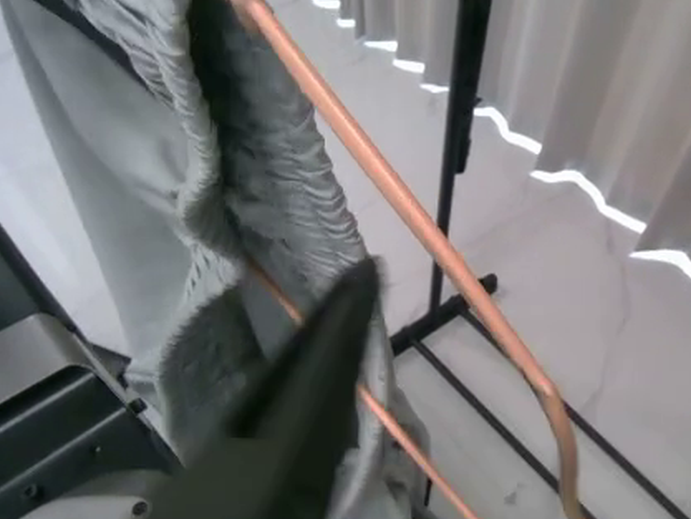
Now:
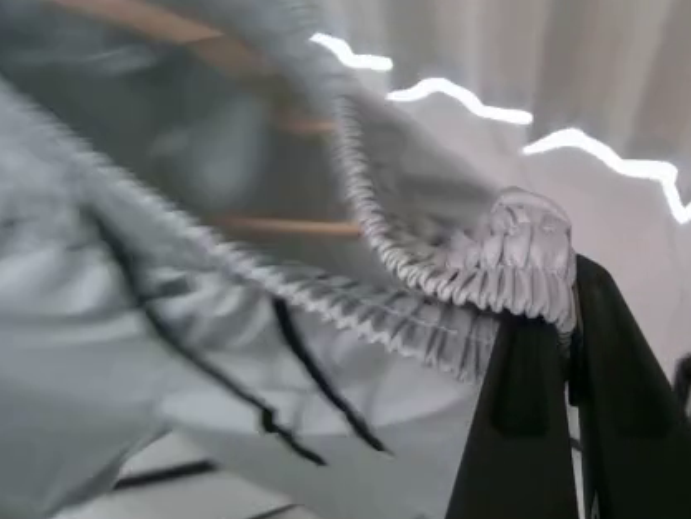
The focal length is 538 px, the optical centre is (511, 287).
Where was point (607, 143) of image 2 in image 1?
out of view
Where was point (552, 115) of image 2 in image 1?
[667, 233]
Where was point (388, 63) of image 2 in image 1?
[540, 148]
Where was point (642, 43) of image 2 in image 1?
out of view
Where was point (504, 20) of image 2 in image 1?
[653, 143]
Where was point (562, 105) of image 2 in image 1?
[679, 228]
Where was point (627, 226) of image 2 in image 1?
out of view
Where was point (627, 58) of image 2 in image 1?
out of view
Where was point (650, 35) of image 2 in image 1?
out of view
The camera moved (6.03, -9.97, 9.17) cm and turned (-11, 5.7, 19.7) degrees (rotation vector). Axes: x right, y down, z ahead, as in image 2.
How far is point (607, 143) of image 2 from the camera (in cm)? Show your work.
In image 1: out of view, so can't triangulate
Depth by eye ≈ 133.3 cm
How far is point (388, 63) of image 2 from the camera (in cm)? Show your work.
In image 1: (540, 148)
Lens distortion: small
Corrected for the turn = (540, 148) rotated by (11, -5.7, -19.7) degrees = (417, 39)
Shift in x = 417 - 388 = 29 px
Pixels from centre = 417 - 511 = -94 px
Depth = (focal length * move right - pixels from centre * move ahead) / shift = (538 * 6.03 - (-94) * 9.17) / 29 = (3244.14 - (-861.98)) / 29 = 4106.12 / 29 = 141.6 cm
